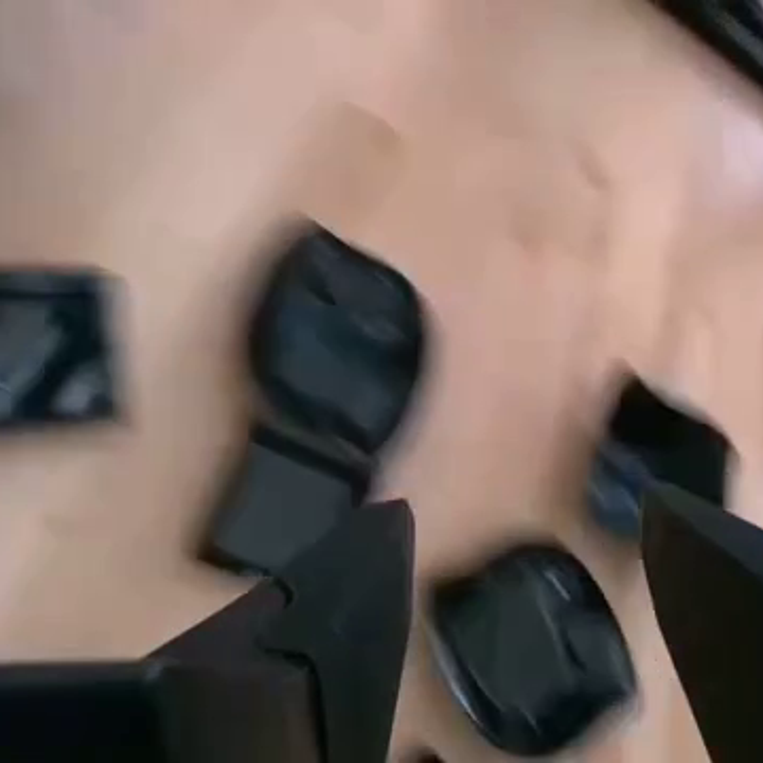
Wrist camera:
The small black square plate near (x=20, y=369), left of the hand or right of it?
left
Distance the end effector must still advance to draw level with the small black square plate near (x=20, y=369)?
about 133 mm
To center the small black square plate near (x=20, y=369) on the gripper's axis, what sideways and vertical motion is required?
left 166 mm, then down 21 mm
